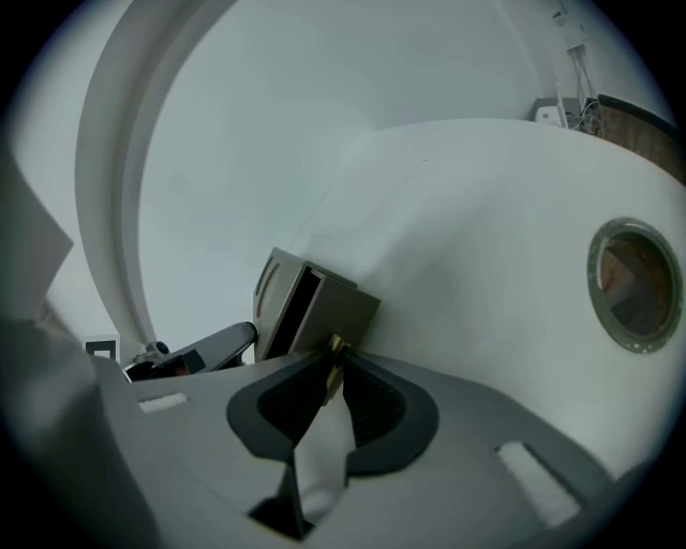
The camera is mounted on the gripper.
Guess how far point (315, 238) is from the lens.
Point (315, 238) lies at roughly 33.4 centimetres from the camera.

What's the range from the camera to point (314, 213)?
Point (314, 213) lies at roughly 42.1 centimetres from the camera.

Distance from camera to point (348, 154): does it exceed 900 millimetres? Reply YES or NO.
NO.

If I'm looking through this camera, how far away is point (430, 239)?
Looking through the camera, point (430, 239) is about 12.4 centimetres away.

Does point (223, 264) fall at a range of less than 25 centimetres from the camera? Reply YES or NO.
NO.

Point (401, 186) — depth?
Point (401, 186) lies at roughly 17.9 centimetres from the camera.

